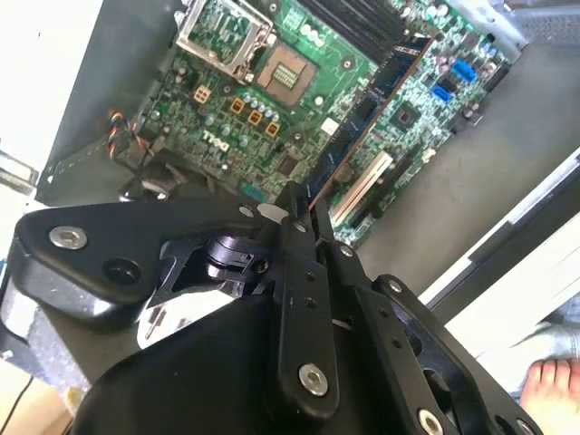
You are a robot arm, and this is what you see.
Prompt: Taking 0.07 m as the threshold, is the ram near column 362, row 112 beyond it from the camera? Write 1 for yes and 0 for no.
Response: 1

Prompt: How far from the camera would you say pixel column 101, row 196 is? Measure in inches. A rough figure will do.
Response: It's 9 in away.

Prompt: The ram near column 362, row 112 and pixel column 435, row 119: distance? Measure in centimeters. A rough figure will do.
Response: Roughly 22 cm.

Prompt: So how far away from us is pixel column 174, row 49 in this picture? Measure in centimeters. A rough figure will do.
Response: That's 30 cm.

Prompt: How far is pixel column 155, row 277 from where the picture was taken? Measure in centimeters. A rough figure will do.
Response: It's roughly 7 cm from the lens.

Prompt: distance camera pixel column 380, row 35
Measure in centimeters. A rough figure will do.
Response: Around 29 cm.

